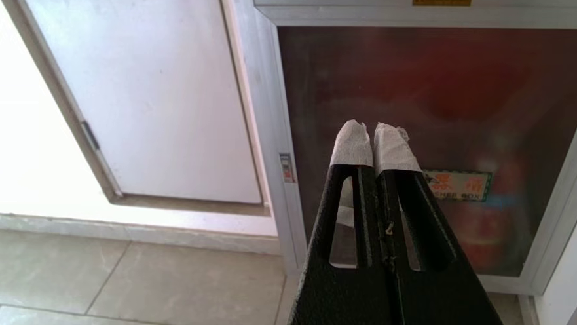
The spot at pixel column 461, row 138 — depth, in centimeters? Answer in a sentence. The distance from the camera to the spot at pixel column 461, row 138 is 81.7 centimeters.
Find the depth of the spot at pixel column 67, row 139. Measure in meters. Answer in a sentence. The camera is separated from the spot at pixel column 67, row 139 by 1.348 meters.
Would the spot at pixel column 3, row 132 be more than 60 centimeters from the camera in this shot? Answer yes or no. yes
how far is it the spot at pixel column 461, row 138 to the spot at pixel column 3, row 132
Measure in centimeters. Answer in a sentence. The distance of the spot at pixel column 461, row 138 from the spot at pixel column 3, row 132 is about 134.0 centimeters.
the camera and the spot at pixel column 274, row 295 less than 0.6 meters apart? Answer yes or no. no
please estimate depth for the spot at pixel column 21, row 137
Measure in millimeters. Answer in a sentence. Looking through the camera, the spot at pixel column 21, row 137 is about 1383 millimeters away.
